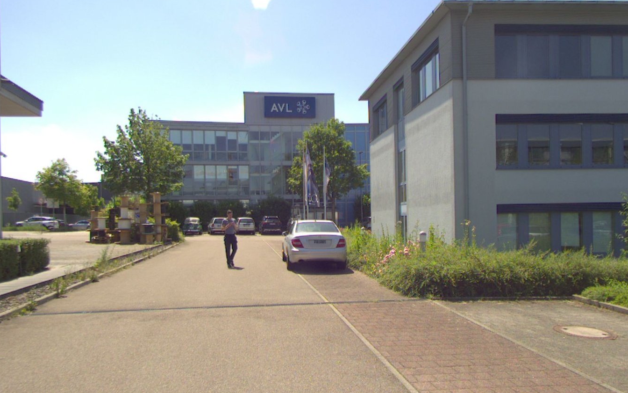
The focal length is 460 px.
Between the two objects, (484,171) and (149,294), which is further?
(484,171)

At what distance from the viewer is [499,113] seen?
17.6m

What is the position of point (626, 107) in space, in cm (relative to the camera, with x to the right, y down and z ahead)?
(1156, -313, 1805)

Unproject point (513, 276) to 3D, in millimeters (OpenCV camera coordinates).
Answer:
(3821, 1484, 9056)

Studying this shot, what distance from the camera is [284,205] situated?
47.0 meters

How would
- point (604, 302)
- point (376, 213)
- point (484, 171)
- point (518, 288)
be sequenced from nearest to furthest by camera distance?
point (604, 302)
point (518, 288)
point (484, 171)
point (376, 213)

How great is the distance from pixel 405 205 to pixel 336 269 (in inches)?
449

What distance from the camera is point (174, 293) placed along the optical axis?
9.33m

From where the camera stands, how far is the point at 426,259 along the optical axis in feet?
30.2

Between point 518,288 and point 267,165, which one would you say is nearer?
point 518,288

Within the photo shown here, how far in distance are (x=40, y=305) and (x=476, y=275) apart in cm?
821

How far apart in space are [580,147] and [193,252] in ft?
52.8

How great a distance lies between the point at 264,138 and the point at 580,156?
127ft

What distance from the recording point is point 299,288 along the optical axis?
9.69 meters

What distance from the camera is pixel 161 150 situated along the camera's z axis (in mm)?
37134

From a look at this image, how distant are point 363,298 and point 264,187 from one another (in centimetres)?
4663

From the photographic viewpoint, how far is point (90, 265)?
13.0 meters

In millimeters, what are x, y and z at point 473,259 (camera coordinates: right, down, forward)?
(3118, 1200, 9251)

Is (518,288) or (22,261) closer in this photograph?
(518,288)

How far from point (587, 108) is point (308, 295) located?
1443cm

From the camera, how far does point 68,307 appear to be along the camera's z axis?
7965mm

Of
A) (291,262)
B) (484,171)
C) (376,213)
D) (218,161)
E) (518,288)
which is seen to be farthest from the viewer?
(218,161)

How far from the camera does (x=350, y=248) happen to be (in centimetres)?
1502
